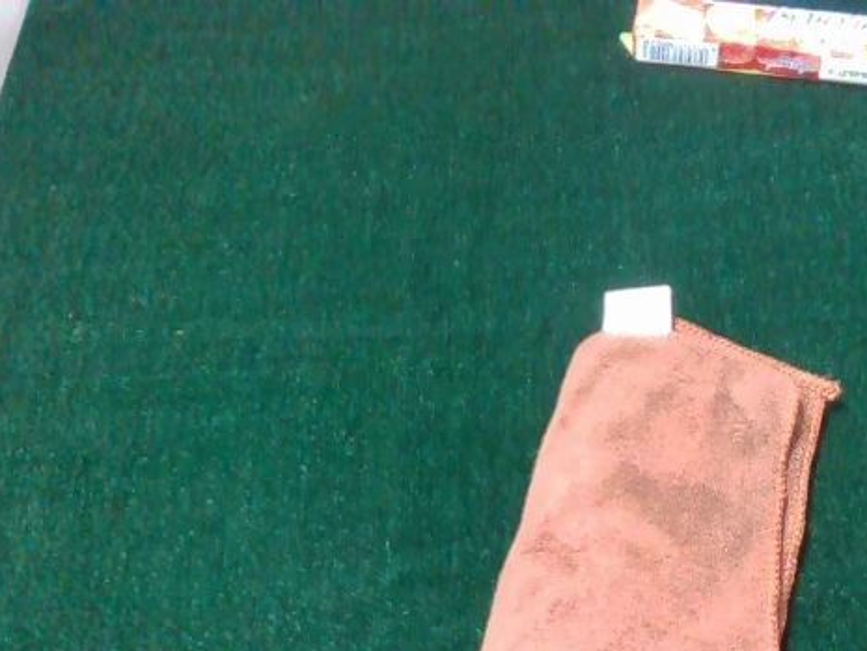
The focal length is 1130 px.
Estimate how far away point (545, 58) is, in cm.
54.5
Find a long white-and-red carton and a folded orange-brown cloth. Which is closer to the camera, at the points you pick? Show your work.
Long white-and-red carton: pixel (774, 41), depth ~ 52.3 cm
Folded orange-brown cloth: pixel (659, 577), depth ~ 37.1 cm
Depths: 37.1 < 52.3
Closer to the camera: folded orange-brown cloth
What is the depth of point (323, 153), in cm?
51.4
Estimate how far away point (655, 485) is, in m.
0.39
